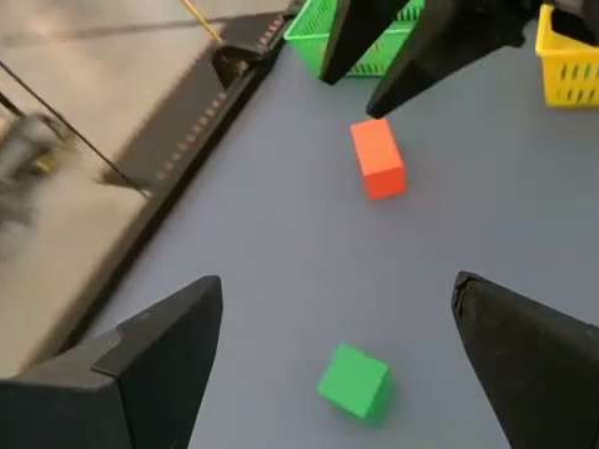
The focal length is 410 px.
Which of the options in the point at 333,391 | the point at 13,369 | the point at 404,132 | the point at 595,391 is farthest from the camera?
the point at 13,369

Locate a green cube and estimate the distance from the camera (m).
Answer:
(355, 379), 0.211 m

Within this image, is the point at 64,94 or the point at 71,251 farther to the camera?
the point at 64,94

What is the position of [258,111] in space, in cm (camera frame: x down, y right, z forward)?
(-12.4, -4.5, 44.4)

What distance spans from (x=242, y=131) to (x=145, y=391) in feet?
1.271

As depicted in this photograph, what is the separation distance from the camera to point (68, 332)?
31.8cm

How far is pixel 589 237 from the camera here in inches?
9.70

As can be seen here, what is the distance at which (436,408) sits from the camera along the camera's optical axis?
0.713 feet

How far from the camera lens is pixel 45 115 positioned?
2584 mm

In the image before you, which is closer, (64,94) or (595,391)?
(595,391)

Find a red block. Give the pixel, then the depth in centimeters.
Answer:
(379, 159), 30.7 centimeters

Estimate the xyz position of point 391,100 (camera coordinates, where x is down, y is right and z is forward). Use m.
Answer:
(-0.066, 0.049, 0.216)

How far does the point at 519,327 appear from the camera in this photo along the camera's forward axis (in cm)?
7.8

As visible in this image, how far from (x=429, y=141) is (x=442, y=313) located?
0.154 metres

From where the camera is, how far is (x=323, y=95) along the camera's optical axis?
0.424 metres

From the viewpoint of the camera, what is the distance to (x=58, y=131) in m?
2.519

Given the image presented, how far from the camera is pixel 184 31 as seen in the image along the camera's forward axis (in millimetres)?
2972

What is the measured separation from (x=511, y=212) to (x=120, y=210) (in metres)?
1.883

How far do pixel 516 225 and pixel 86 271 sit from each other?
178.2cm
